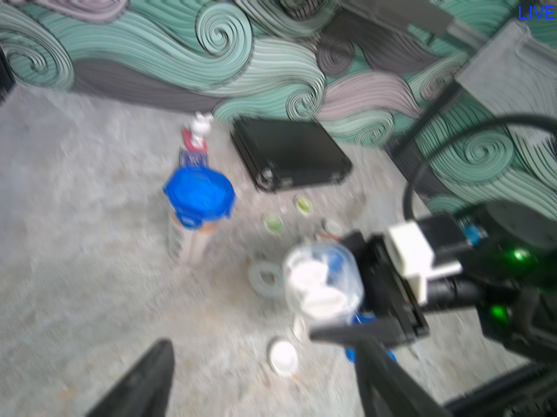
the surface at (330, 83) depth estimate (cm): 69.6
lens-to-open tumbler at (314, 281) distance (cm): 20.5
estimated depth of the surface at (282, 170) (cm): 52.4
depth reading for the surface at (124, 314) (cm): 30.7
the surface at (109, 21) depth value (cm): 46.2
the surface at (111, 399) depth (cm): 5.9
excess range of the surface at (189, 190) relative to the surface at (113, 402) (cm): 23.4
